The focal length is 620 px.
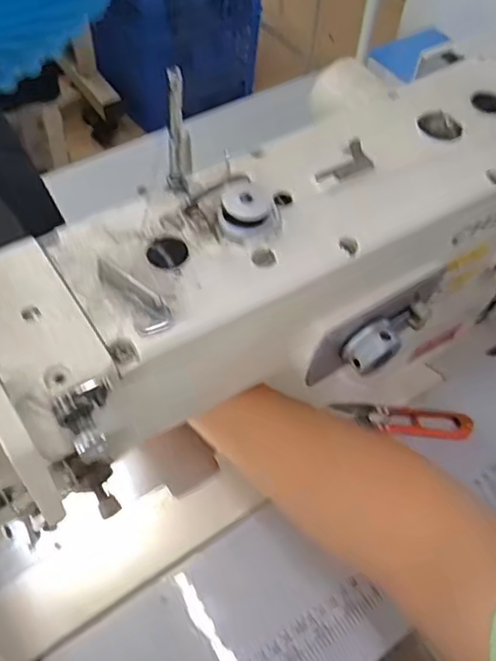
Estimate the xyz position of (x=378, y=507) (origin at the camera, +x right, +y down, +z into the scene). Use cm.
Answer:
(8.0, 10.8, 38.9)

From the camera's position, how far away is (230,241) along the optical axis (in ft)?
1.026

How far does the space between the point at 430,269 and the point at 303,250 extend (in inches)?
4.50

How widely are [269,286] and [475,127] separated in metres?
0.180

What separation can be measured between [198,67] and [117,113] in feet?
0.889

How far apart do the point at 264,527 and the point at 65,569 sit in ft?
0.469

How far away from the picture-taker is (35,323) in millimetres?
278

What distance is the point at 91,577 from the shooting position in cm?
43.7

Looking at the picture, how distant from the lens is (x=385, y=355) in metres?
0.385

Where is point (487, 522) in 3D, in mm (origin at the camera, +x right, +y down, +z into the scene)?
(138, 109, 365)

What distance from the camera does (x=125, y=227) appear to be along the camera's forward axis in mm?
313

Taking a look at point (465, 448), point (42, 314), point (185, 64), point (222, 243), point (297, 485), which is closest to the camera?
point (42, 314)

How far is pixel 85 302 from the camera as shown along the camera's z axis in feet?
0.941

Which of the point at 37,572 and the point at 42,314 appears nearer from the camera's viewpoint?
the point at 42,314

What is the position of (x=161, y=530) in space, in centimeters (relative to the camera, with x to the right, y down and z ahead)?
(-6.4, 14.5, 45.8)

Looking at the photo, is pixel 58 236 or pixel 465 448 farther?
pixel 465 448

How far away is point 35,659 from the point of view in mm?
404

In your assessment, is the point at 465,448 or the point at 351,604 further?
the point at 465,448

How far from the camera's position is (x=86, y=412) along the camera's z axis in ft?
0.876

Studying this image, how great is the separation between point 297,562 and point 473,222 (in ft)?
0.869

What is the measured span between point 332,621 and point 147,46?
1.491 m

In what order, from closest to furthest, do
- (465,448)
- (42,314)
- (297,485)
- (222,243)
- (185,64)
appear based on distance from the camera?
(42,314) < (222,243) < (297,485) < (465,448) < (185,64)

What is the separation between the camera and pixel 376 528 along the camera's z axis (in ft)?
1.277
